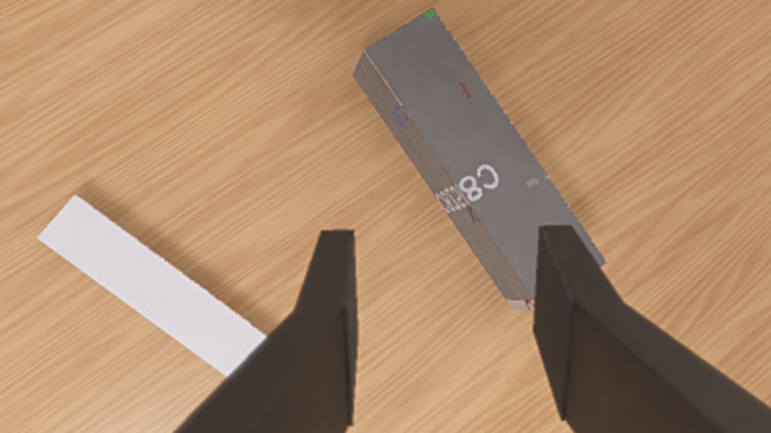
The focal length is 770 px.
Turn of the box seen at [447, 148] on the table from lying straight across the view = 55°
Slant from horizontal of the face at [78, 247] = 0°
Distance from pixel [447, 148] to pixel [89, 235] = 14.7 cm
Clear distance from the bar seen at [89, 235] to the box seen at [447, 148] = 8.4 cm
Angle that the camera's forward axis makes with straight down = 11°
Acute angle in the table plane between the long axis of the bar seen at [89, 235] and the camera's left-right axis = 37°
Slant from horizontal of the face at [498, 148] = 0°
